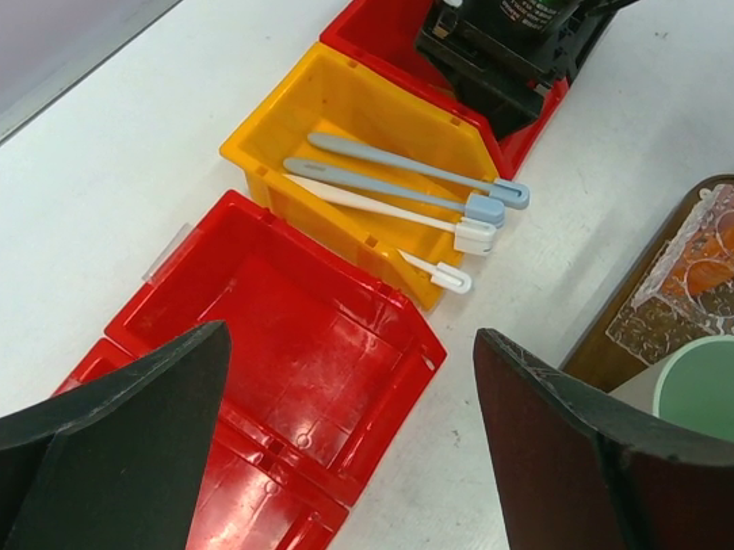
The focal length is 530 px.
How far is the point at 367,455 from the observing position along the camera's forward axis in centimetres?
33.4

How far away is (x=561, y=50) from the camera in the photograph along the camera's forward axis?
0.355 meters

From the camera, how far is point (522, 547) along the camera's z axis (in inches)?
4.06

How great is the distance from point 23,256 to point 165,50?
0.724 ft

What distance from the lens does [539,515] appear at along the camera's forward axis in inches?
3.65

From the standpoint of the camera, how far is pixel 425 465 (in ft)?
1.221

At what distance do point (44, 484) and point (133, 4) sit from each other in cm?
55.9

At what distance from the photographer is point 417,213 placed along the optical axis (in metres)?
0.422

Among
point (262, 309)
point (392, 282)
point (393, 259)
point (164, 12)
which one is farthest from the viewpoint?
point (164, 12)

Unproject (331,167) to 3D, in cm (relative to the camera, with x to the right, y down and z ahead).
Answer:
(-2.9, -8.6, 42.8)

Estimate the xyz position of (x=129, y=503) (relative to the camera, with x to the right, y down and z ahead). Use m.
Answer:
(-0.041, 0.039, 0.091)

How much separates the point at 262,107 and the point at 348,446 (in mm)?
238

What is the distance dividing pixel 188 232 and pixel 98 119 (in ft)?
0.649

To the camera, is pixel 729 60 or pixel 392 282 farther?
pixel 729 60

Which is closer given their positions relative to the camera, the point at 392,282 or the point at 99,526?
the point at 99,526

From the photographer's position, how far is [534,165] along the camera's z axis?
1.523ft

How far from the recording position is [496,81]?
36.0cm

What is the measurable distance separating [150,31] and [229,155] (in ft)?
0.730

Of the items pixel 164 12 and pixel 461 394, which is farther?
pixel 164 12

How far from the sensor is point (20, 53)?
17.86 inches

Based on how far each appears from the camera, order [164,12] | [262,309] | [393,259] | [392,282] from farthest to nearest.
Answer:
[164,12] > [262,309] > [392,282] > [393,259]

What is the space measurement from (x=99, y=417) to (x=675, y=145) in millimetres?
531

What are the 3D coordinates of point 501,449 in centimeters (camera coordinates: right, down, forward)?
(3.0, 3.9, 11.9)
